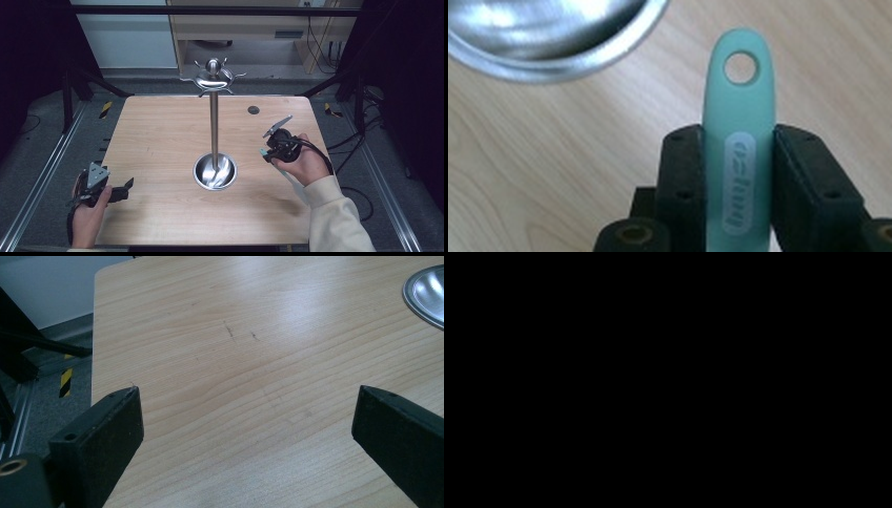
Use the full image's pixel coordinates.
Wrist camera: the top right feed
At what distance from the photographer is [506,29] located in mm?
239

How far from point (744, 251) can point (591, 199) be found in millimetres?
131

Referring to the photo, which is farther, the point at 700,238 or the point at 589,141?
the point at 589,141

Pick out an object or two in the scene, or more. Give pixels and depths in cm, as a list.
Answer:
- teal plastic utensil handle [738,158]: 10.0 cm

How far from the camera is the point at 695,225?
7.6 centimetres

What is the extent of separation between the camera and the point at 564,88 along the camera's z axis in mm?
237

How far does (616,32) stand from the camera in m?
0.24

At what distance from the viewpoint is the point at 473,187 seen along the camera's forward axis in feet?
0.74

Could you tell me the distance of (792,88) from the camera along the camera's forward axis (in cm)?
23.9

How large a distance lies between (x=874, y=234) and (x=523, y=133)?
0.20 meters

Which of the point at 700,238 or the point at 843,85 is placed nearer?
the point at 700,238

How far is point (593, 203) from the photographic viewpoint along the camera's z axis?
8.88 inches

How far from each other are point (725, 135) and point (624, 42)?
0.15m

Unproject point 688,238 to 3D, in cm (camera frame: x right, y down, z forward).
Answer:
(0.3, 1.9, 7.7)

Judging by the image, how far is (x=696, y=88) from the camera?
238 millimetres

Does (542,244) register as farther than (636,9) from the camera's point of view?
No

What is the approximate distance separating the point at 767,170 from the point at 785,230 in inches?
0.69

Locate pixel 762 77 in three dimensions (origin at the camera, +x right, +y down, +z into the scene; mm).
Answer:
(20, -11, 97)
